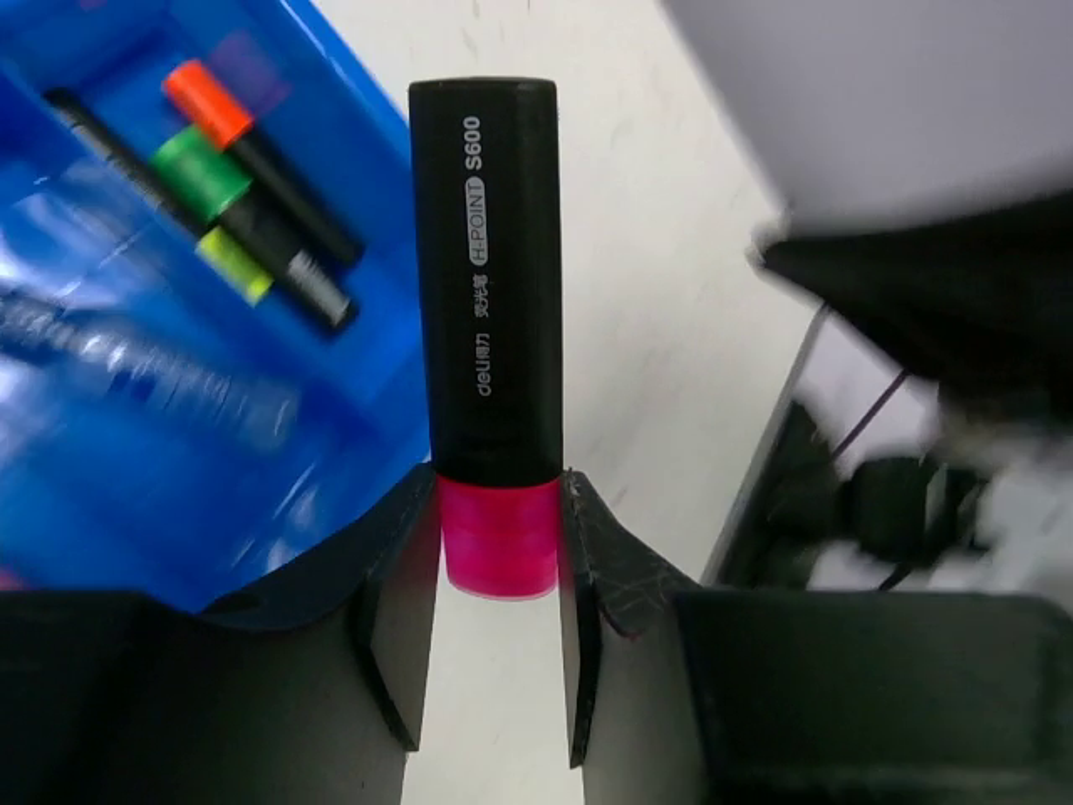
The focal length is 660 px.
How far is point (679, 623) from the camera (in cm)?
3.3
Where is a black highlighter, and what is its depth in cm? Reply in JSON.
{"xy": [488, 270], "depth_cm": 11.4}
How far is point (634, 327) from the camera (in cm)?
46.1
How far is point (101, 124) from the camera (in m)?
0.260
